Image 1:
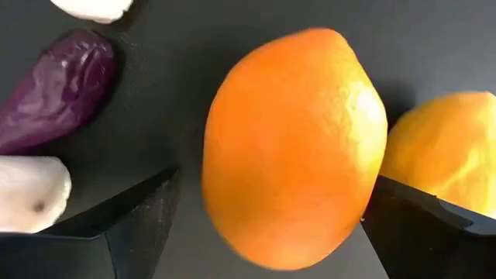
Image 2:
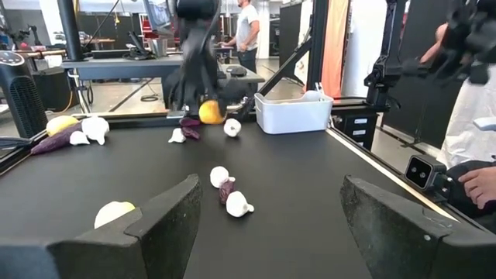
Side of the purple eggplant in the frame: left.
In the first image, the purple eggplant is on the left.
